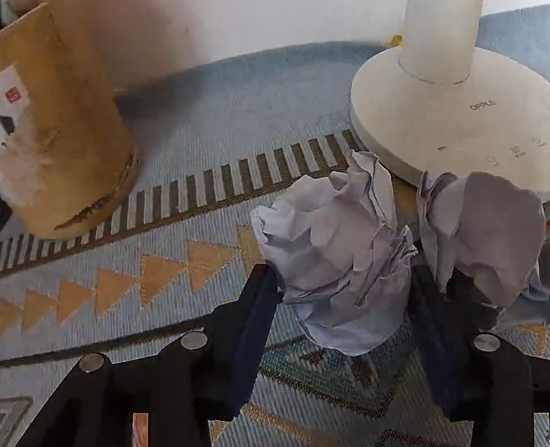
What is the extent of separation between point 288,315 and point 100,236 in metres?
0.113

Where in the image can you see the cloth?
(122, 276)

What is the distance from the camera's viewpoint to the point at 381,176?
0.101 m

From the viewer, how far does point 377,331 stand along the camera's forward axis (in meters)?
0.098

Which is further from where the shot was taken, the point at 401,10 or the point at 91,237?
the point at 401,10

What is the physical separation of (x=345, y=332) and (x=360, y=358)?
0.035 m

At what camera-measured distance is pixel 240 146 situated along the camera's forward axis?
20.6 cm

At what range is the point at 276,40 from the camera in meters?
0.231

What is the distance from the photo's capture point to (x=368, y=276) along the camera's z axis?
0.296ft

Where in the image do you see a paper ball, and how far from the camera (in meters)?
[337, 253], 0.094 meters

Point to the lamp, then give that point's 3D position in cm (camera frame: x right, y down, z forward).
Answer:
(464, 108), at (10.9, -6.6, 17.9)

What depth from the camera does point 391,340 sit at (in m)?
0.130

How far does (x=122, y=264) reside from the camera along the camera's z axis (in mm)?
169

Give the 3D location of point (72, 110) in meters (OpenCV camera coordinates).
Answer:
(-0.097, -0.048, 0.142)

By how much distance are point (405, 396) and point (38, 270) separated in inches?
7.71

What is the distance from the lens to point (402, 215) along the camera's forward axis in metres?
0.162

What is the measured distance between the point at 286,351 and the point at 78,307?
0.346ft

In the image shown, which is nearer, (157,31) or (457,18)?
(457,18)

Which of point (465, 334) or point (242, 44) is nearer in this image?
point (465, 334)

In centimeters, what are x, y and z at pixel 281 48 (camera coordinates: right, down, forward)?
(0.1, -12.5, 23.6)
